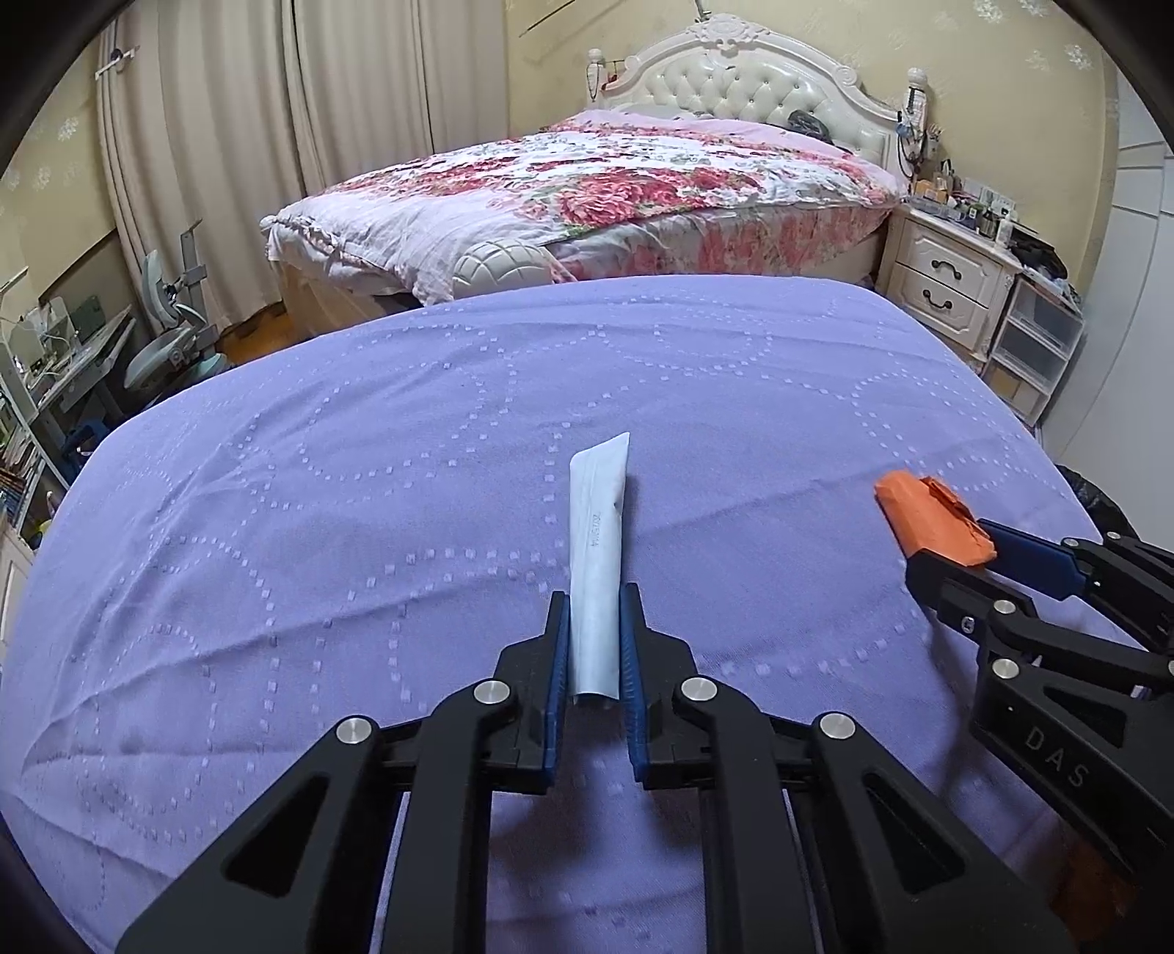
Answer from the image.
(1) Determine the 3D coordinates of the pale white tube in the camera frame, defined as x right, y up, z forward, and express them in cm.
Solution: 0.3, 0.8, 15.5
